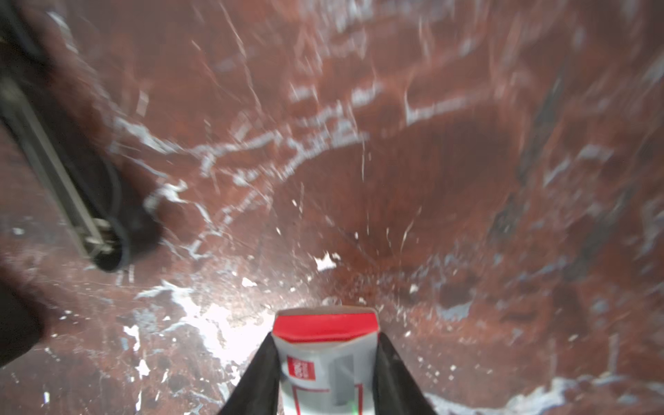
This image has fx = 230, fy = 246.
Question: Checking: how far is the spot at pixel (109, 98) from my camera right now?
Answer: Around 15.2 centimeters.

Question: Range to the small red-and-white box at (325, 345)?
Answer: Around 8.1 centimeters.

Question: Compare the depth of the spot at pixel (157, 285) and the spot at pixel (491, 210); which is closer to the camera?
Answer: The spot at pixel (491, 210).

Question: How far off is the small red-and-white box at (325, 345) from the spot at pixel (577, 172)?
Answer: Around 14.9 centimeters.

